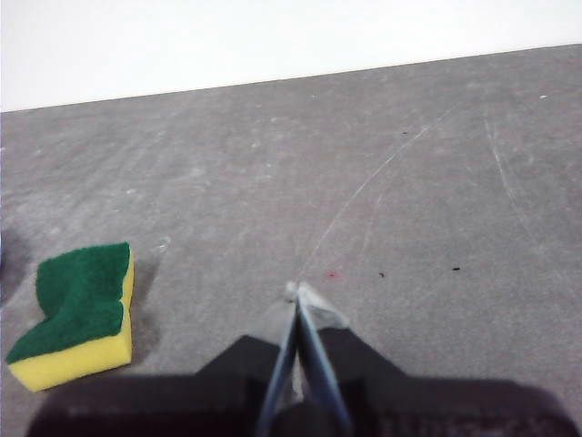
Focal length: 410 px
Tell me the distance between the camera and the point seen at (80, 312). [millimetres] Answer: about 265 mm
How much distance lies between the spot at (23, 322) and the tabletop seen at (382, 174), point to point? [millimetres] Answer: about 337 mm
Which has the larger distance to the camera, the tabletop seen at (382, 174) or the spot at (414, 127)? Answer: the spot at (414, 127)
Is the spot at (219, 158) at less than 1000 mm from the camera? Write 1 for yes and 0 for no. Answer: 1
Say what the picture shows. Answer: A green and yellow sponge sits at the left of a scuffed grey surface, with a dark, blurry gripper at the bottom edge and a white background at the top.
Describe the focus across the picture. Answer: The gripper in the foreground is blurry, while the surface beyond it is fairly sharp.
